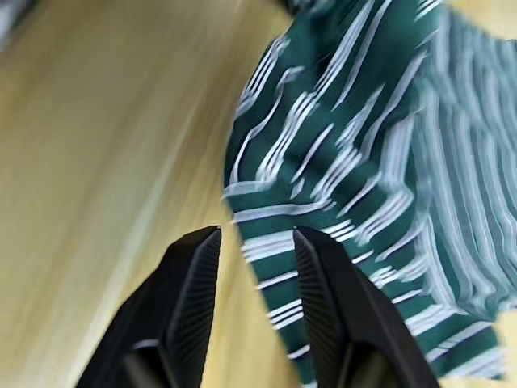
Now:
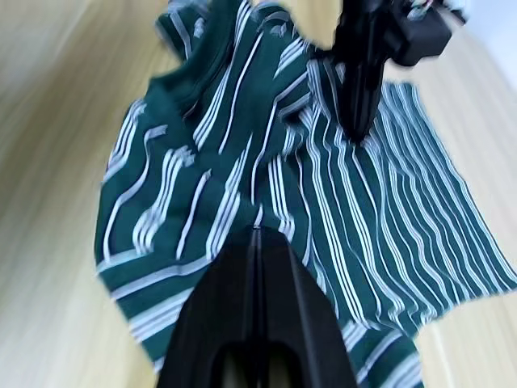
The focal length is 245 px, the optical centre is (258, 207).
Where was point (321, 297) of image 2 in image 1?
on the gripper
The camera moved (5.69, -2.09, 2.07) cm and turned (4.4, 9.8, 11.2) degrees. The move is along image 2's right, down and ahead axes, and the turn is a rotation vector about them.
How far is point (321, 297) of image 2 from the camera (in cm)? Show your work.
In image 1: it moves with the camera, so can't triangulate
Depth ≈ 6.4 cm
